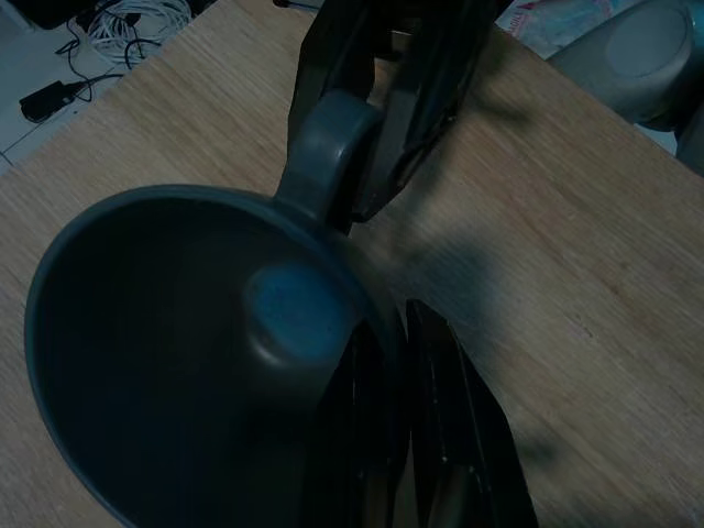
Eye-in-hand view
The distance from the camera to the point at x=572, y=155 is 22.9 centimetres.
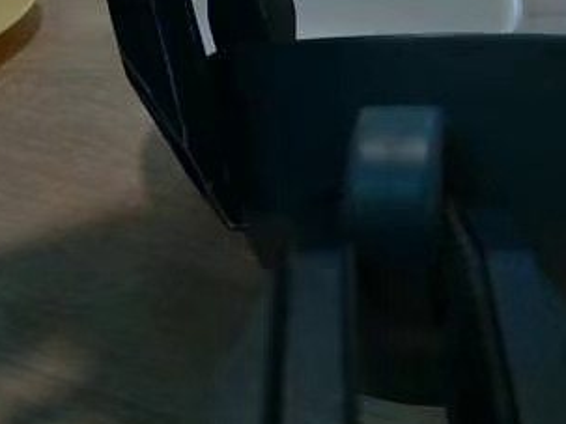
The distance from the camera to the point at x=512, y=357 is 7.3 centimetres.
